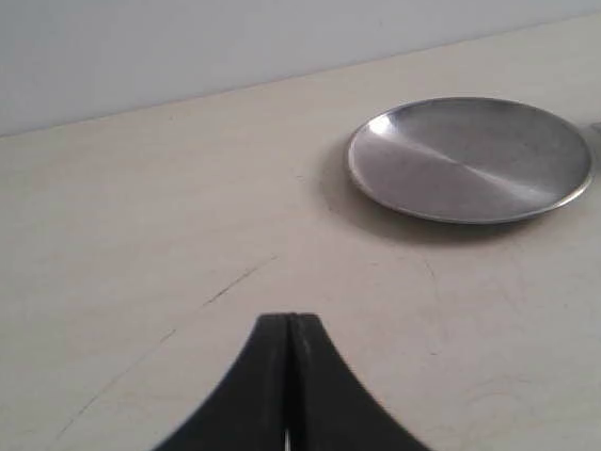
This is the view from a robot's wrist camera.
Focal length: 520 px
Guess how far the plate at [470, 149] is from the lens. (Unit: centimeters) It's about 47.9 centimeters away.
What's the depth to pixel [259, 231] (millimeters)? Roughly 426 millimeters.
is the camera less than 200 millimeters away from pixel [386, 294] No
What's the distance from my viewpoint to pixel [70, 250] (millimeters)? Looks like 436 millimeters.
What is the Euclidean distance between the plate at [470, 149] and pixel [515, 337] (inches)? approx 8.3 inches
